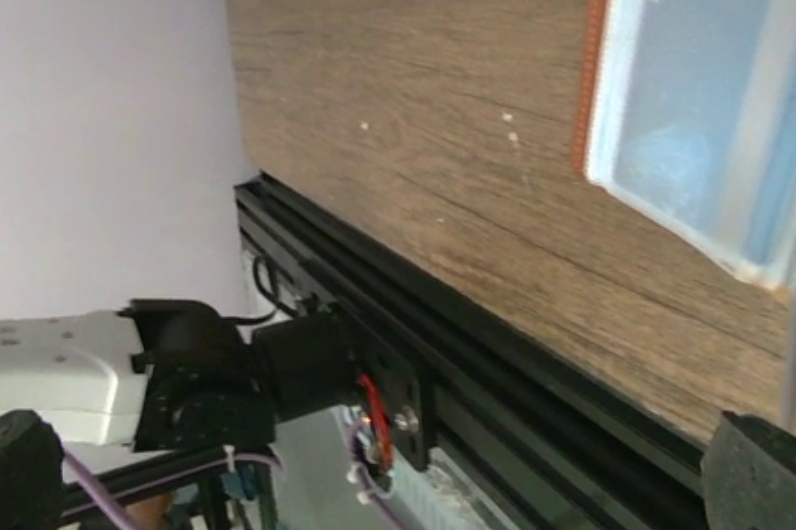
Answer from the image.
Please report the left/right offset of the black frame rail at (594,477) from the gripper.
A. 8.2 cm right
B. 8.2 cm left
A. 8.2 cm right

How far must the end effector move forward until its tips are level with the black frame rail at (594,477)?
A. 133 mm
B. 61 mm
A. 133 mm

